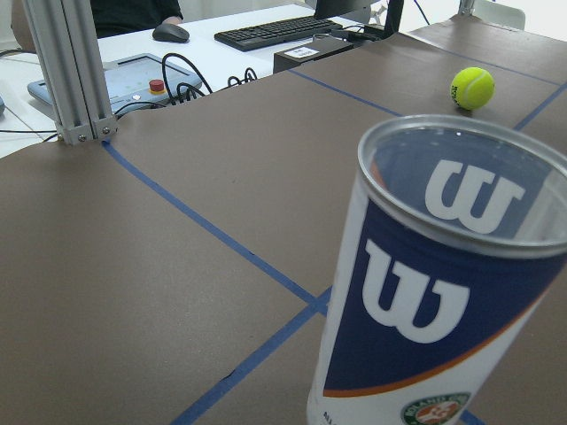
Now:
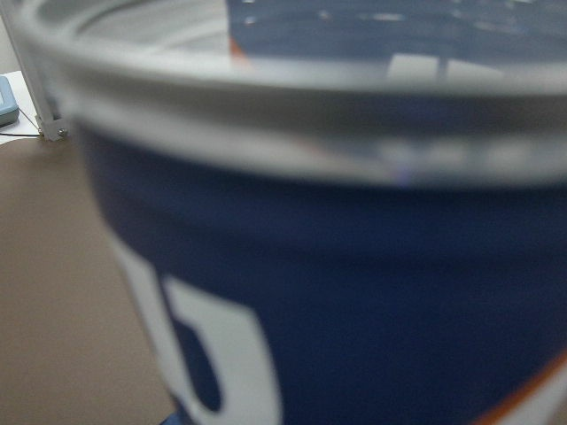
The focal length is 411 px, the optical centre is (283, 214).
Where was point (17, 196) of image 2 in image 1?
[55, 197]
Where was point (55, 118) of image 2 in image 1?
[75, 124]
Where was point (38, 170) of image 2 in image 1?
[67, 173]
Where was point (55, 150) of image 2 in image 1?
[76, 153]
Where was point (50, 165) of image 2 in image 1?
[76, 168]
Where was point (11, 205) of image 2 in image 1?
[53, 206]
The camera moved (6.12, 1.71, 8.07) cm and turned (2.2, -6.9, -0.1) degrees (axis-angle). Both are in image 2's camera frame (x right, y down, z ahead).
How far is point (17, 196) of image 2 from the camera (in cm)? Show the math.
Same point in image 1: (55, 197)
Lens distortion: small
Without the rotation = (55, 197) rotated by (-2.2, 6.9, 0.1) degrees = (116, 213)
Parallax in x = 116 − 17 = 99 px
Pixels from centre = 116 − 283 = -167 px
Depth = (focal length × move right − pixels from centre × move ahead) ÷ parallax = (411 × 6.12 − (-167) × 8.07) ÷ 99 = (2515.32 − (-1347.69)) ÷ 99 = 3863.01 ÷ 99 = 39.0 cm
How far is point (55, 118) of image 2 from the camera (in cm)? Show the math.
Same point in image 1: (75, 124)
Lens distortion: small
Without the rotation = (75, 124) rotated by (-2.2, 6.9, 0.1) degrees = (135, 144)
Parallax in x = 135 − 55 = 80 px
Pixels from centre = 135 − 283 = -148 px
Depth = (focal length × move right − pixels from centre × move ahead) ÷ parallax = (411 × 6.12 − (-148) × 8.07) ÷ 80 = (2515.32 − (-1194.36)) ÷ 80 = 3709.68 ÷ 80 = 46.4 cm
